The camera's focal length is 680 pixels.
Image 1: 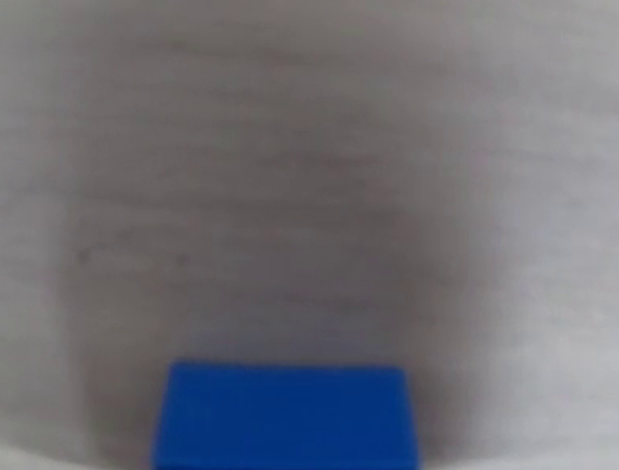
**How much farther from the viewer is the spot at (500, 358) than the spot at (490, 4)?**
0.023m

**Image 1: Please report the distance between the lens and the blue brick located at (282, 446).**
0.075m

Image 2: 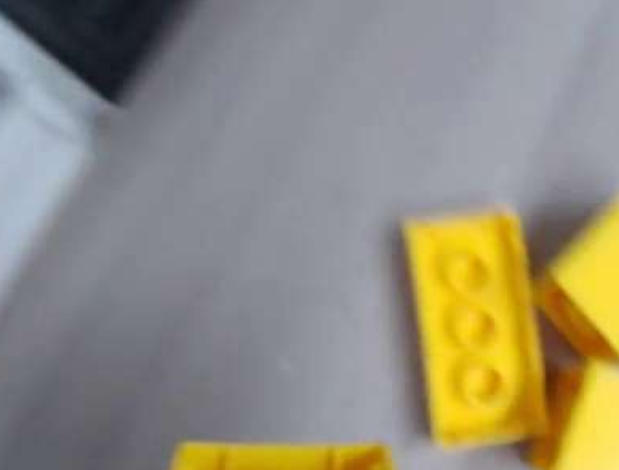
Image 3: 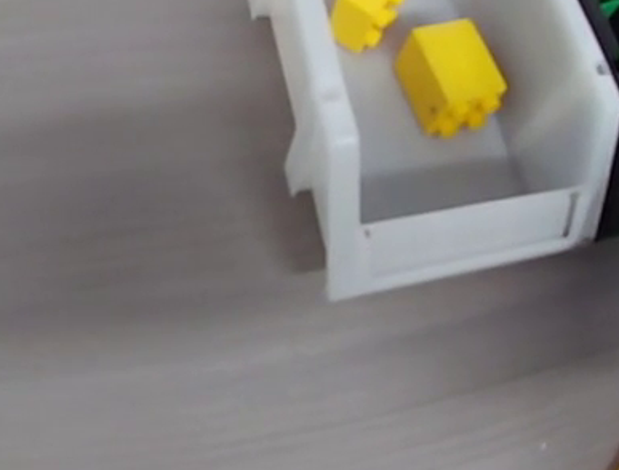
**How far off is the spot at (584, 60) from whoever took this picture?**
0.243m

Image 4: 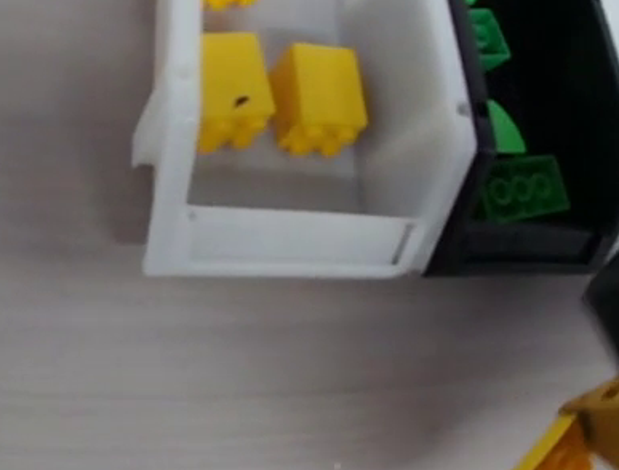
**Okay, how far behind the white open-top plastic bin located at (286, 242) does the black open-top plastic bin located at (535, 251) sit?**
0.057m

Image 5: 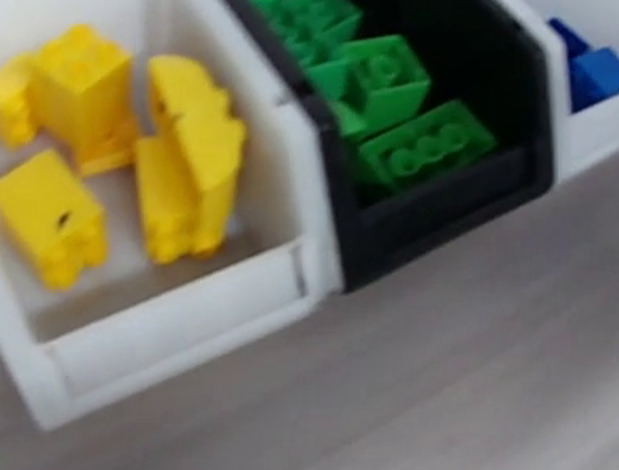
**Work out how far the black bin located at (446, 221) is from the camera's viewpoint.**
0.268m

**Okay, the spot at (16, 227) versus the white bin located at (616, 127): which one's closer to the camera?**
The spot at (16, 227)

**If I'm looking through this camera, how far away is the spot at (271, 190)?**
0.251m

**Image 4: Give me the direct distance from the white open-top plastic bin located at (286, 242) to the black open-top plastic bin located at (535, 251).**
0.131m

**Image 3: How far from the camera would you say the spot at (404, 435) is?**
0.263m

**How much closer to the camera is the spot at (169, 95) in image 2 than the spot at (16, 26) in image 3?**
0.069m

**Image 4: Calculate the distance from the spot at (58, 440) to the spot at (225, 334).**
0.082m

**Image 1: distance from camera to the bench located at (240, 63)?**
0.071m

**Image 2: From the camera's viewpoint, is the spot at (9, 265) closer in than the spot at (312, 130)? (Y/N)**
Y

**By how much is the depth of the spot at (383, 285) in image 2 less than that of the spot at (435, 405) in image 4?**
0.112m

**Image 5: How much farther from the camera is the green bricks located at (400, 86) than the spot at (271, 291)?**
0.074m

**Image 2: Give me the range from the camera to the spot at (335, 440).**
0.190m

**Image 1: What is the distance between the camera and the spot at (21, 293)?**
0.085m

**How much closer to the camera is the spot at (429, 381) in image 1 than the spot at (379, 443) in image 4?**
0.200m

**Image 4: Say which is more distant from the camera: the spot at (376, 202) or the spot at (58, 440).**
The spot at (376, 202)

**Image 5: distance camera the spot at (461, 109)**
0.315m

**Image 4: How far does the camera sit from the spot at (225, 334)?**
0.277m

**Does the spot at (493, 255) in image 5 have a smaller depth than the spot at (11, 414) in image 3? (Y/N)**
N

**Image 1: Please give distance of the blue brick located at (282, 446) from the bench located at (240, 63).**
0.044m

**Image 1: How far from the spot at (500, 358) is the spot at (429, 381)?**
0.011m

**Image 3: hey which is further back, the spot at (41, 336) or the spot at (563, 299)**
The spot at (563, 299)

